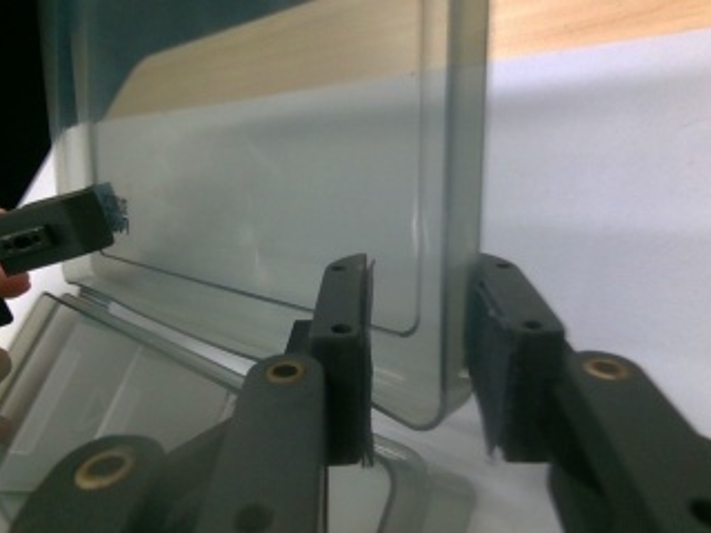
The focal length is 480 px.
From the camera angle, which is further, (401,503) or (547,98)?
(547,98)

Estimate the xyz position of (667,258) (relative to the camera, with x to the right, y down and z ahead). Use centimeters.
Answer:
(7.5, -0.2, 11.2)

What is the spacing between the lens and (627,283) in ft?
0.375

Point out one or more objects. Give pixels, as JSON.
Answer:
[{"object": "lid", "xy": [263, 180]}]

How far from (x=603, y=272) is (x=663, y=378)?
29 mm

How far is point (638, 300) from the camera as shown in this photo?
111 mm

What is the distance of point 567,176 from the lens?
0.136 metres

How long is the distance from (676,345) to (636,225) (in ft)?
0.105

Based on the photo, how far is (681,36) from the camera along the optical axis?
0.439 ft

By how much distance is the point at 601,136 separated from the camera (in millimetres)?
135

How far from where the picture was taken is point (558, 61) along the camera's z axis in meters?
0.155

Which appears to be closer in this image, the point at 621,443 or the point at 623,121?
the point at 621,443

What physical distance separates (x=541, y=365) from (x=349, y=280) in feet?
0.123

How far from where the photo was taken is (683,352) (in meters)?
0.102

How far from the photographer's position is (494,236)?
5.55 inches

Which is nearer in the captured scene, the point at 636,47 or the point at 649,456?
the point at 649,456

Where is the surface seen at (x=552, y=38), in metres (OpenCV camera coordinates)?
(0.078, -0.091, 0.188)

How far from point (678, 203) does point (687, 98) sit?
0.106 ft
